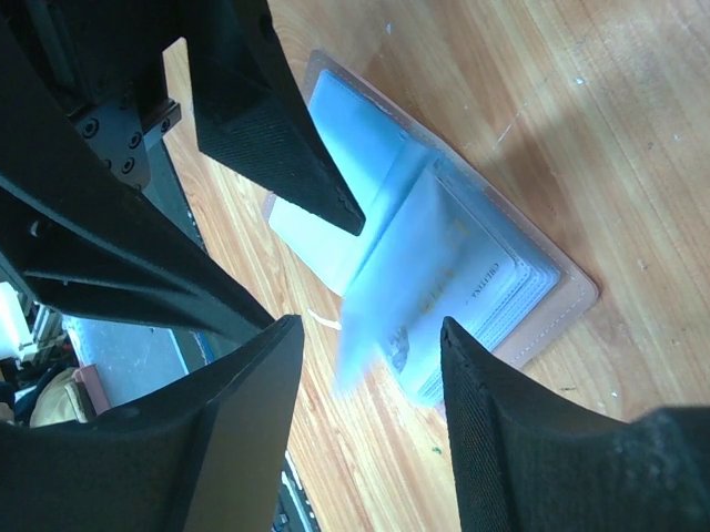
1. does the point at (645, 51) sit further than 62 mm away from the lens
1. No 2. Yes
2. Yes
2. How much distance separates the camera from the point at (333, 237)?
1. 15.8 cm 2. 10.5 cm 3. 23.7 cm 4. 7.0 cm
3. 23.7 cm
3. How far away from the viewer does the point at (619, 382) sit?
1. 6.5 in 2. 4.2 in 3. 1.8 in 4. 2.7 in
1. 6.5 in
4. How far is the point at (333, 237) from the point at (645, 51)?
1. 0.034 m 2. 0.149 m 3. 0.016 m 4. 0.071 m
2. 0.149 m
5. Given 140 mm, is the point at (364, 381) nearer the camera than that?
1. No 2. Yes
1. No
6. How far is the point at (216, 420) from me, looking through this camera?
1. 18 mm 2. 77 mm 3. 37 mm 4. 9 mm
2. 77 mm
